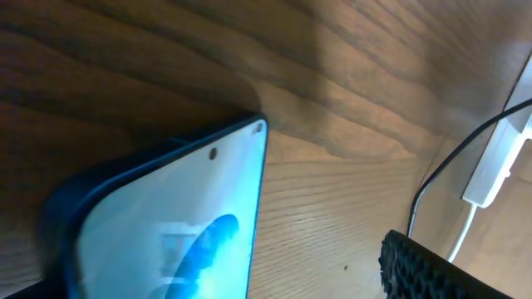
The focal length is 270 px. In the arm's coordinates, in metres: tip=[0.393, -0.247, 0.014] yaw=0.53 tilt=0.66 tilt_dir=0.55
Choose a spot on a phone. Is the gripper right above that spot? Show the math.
Phone: pixel (146, 228)
Going straight down, the gripper lands at: (240, 221)
Error right in the picture ≈ -0.035 m
Error up in the picture ≈ 0.018 m (measured in the arm's xy plane; from this camera angle, the point appears below the landing spot)
Picture right, in the arm's axes = (cos(yaw), sin(yaw)) = (cos(0.53), sin(0.53)) = (0.863, 0.506)
Picture up, in the arm's axes = (-sin(yaw), cos(yaw)) = (-0.506, 0.863)
Move = error right * picture right + error up * picture up = -0.035 * (0.863, 0.506) + 0.018 * (-0.506, 0.863) = (-0.039, -0.002) m
Target = tip + move = (0.393, -0.247) + (-0.039, -0.002) = (0.354, -0.249) m
Distance to move = sqrt((-0.039)^2 + (-0.002)^2) = 0.039 m
Lined up (within 0.02 m)? 0.039 >= 0.02, so no
